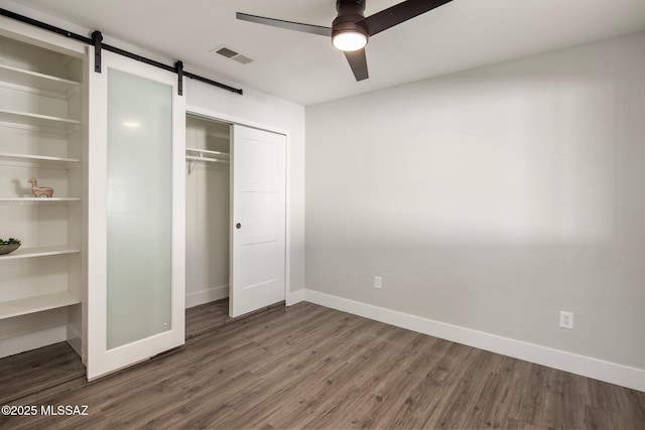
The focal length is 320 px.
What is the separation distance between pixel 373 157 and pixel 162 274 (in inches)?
94.8

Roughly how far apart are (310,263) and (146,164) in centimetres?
231

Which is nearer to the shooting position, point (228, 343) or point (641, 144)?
point (641, 144)

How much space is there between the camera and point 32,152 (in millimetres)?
2664

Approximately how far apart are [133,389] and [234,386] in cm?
69

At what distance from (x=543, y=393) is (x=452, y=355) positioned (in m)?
0.68

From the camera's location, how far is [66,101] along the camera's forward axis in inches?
112

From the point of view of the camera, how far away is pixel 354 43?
6.16ft

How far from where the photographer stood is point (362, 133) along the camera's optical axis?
3.69 metres

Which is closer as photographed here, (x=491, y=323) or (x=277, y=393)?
(x=277, y=393)

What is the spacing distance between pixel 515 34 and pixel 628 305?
6.98 feet

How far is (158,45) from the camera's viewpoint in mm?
2580

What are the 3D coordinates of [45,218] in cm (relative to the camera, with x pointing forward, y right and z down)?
(275, -236, 3)

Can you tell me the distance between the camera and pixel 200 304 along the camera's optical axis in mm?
3955

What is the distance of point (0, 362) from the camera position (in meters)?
2.54

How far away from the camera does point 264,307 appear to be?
12.5 ft

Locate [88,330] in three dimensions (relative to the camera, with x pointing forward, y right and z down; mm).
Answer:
(2314, -1682, 832)

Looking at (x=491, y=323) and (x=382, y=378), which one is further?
(x=491, y=323)

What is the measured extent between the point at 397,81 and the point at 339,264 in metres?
2.15

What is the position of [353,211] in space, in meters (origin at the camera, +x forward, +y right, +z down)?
(3.79, 0.36, -0.04)

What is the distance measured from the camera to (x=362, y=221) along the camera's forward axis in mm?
3715
